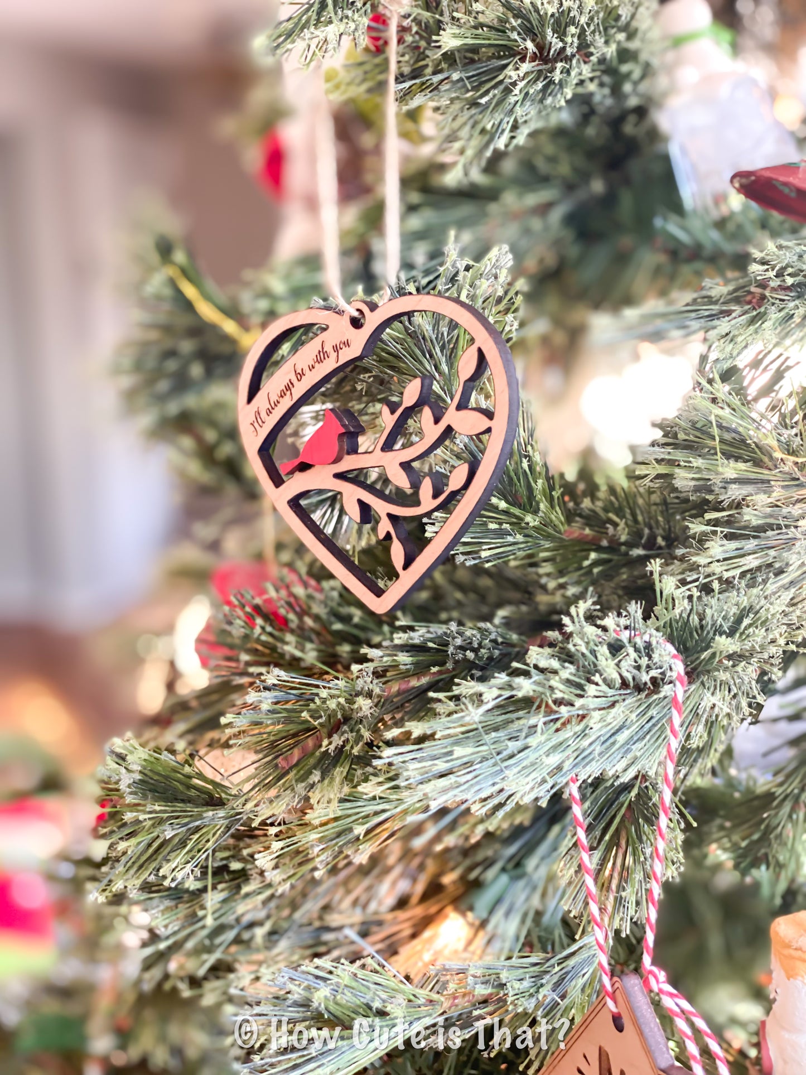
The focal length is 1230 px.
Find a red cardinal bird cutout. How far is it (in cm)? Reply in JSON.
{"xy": [328, 441], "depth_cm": 36.0}
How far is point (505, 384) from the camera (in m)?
0.324
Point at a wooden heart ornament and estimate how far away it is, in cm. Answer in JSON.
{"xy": [389, 445], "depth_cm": 34.8}
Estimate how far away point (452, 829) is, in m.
0.420
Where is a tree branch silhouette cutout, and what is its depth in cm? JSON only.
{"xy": [402, 460], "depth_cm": 34.4}
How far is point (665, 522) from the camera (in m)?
0.381
